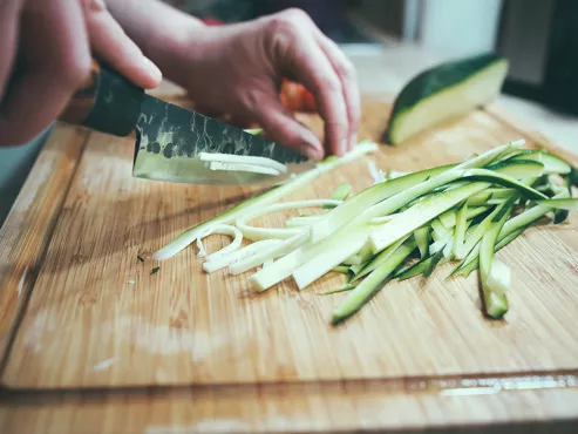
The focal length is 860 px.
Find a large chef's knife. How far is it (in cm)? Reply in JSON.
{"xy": [172, 134], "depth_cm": 55.9}
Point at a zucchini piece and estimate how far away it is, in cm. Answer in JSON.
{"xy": [264, 199], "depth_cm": 60.3}
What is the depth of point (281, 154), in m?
0.622
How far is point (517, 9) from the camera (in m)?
0.813
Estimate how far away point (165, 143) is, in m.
0.558
